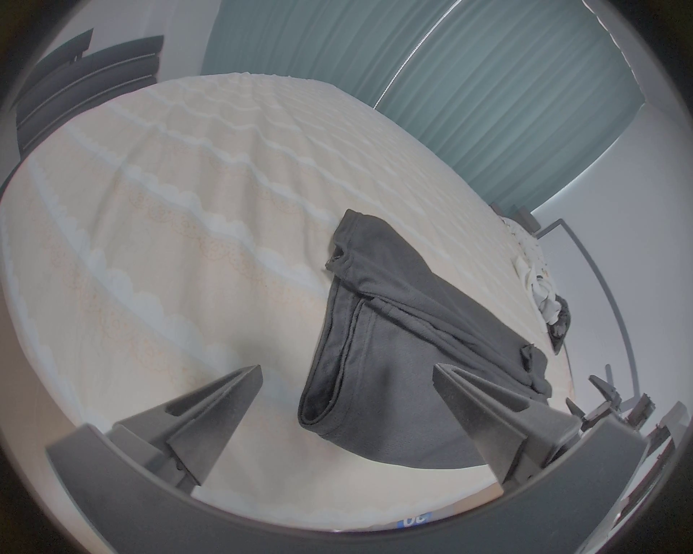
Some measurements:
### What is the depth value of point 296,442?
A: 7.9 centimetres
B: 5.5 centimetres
A

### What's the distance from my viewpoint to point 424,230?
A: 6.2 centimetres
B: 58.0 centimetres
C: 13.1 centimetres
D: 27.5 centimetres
D

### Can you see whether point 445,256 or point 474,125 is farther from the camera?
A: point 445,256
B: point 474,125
B

